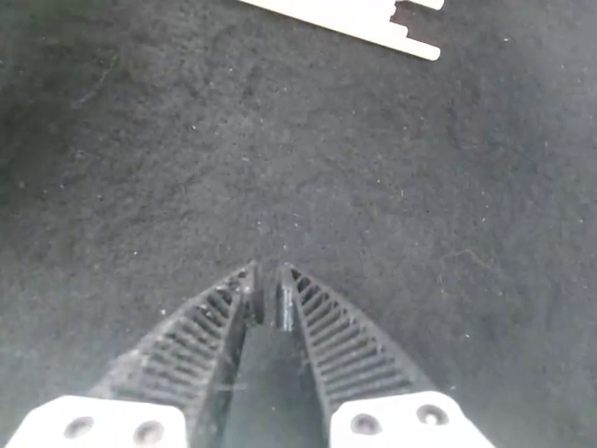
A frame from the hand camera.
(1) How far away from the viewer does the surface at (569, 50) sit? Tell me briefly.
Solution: The surface at (569, 50) sits about 21.5 cm away.
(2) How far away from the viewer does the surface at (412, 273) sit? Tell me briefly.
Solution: The surface at (412, 273) sits about 17.0 cm away.
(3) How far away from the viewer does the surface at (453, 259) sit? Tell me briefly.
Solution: The surface at (453, 259) sits about 17.5 cm away.
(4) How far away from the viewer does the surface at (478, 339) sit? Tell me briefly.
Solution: The surface at (478, 339) sits about 17.0 cm away.
